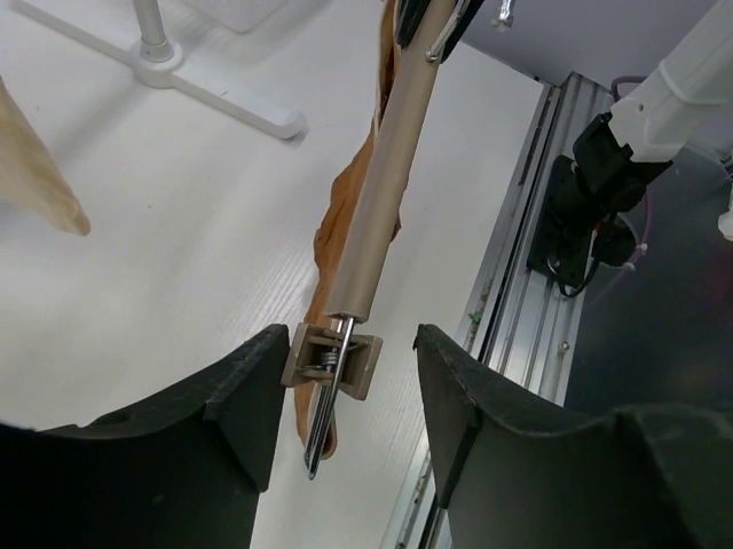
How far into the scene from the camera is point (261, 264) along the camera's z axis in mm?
453

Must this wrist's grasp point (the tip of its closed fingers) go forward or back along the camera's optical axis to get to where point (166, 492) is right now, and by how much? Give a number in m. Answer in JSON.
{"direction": "back", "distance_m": 0.090}

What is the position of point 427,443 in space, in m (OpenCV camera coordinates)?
(0.014, 0.039, 0.107)

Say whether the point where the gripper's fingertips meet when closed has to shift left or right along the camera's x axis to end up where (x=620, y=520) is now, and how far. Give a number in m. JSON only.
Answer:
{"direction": "right", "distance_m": 0.025}

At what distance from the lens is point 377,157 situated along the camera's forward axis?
0.151 meters

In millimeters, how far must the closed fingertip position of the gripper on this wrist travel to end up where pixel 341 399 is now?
280

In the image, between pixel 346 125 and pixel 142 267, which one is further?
pixel 346 125

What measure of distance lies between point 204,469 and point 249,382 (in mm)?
28

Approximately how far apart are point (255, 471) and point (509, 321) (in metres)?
0.435

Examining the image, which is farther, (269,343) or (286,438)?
(286,438)

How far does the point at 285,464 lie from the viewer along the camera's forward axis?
1.238ft

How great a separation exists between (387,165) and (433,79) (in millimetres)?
38

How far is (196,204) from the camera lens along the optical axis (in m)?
0.464

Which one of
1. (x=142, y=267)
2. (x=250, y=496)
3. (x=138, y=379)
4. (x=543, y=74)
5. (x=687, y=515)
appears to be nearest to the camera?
(x=687, y=515)

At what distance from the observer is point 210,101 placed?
1.711 feet

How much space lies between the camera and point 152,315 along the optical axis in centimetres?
40.4

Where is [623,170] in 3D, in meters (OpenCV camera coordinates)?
(0.254, -0.110, 0.445)

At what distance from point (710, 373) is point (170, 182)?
25.66 inches

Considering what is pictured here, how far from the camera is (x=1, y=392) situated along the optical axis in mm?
350

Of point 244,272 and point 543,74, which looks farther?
point 543,74

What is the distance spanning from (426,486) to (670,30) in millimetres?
697

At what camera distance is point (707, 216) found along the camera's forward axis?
2.123 feet

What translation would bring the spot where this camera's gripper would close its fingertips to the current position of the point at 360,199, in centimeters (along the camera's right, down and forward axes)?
(0.3, -4.3, 0.1)

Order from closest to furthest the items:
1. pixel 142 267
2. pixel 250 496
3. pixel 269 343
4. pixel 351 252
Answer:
pixel 250 496, pixel 269 343, pixel 351 252, pixel 142 267

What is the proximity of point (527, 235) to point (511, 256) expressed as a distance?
3.8 cm

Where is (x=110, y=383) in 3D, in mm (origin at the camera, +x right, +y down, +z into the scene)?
(-217, 86, 371)

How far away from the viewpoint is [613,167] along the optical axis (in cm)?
44.8
